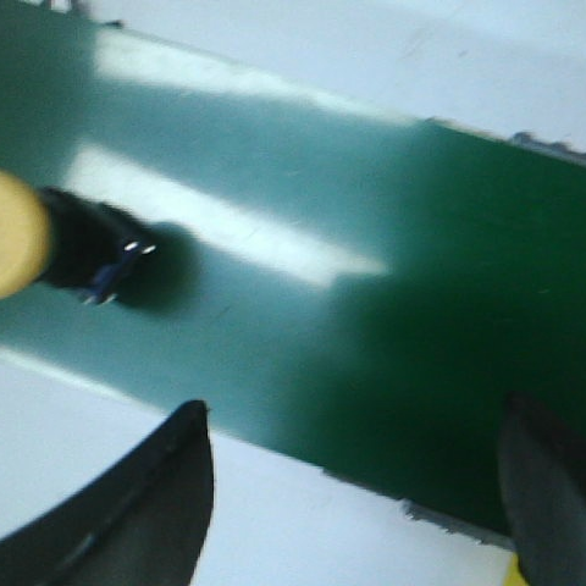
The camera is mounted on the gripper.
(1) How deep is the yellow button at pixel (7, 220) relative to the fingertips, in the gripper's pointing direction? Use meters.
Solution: 0.064
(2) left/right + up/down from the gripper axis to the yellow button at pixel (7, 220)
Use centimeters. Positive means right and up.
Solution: [-9.9, 2.7]
